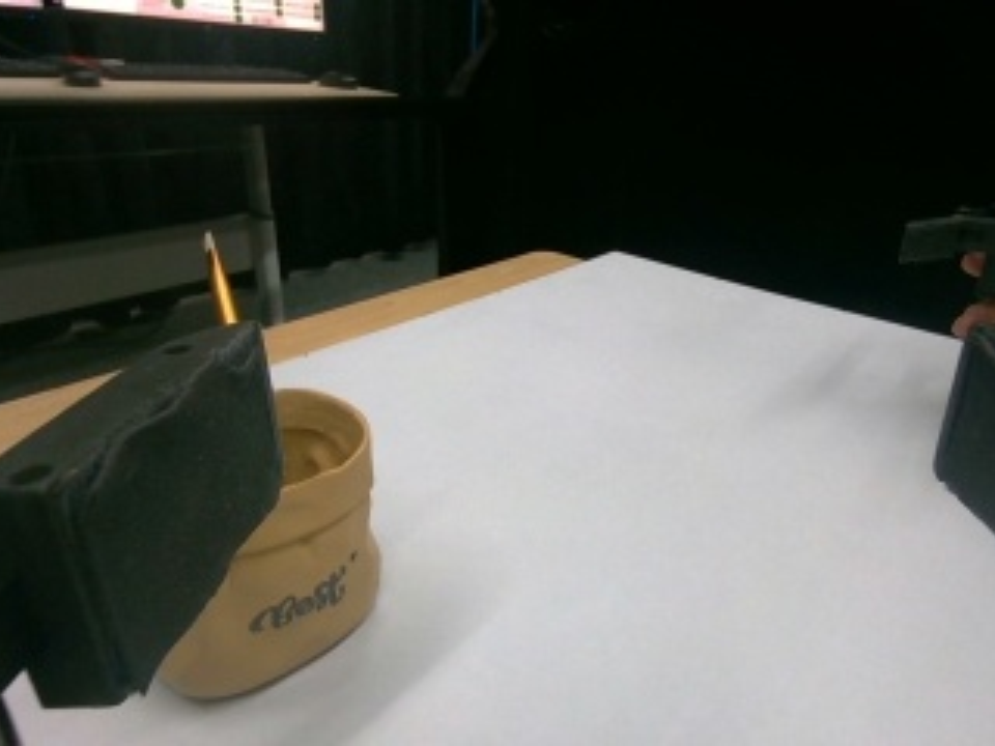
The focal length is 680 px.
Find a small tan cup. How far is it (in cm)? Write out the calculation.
Location: (290, 601)
Opposite edges: (242, 692), (360, 417)
Span in pixels = sqrt((360 - 242)^2 + (692 - 417)^2) = 299 px
Physical span: about 9.7 cm
Distance from the camera = focal length * physical span / span in pixels = 680 * 9.7 / 299 = 22.1 cm
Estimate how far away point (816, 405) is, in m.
0.455
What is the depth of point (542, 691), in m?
0.235
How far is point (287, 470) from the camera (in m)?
0.265
